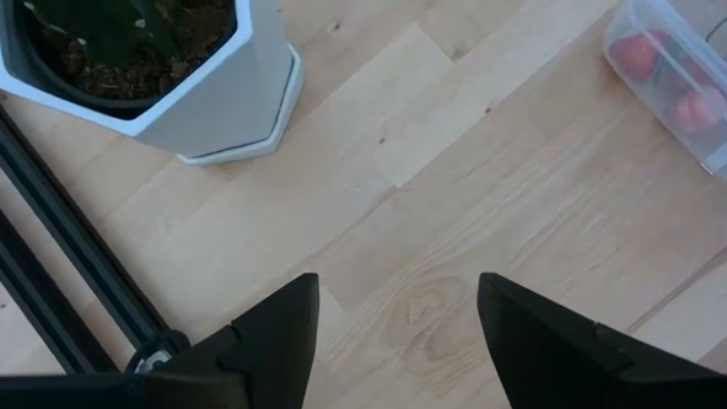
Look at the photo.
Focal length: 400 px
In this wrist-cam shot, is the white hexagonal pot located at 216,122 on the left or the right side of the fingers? My answer: left.
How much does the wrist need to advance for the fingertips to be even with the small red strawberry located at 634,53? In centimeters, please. Estimated 18.9 centimeters.
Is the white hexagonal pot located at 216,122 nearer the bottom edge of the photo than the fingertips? No.
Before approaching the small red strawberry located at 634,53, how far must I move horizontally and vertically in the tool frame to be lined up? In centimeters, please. The gripper should go 16.8 centimeters to the right and 7.3 centimeters up.
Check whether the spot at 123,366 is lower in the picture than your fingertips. Yes.
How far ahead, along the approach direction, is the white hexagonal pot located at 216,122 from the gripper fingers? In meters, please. That'd be 0.143 meters.
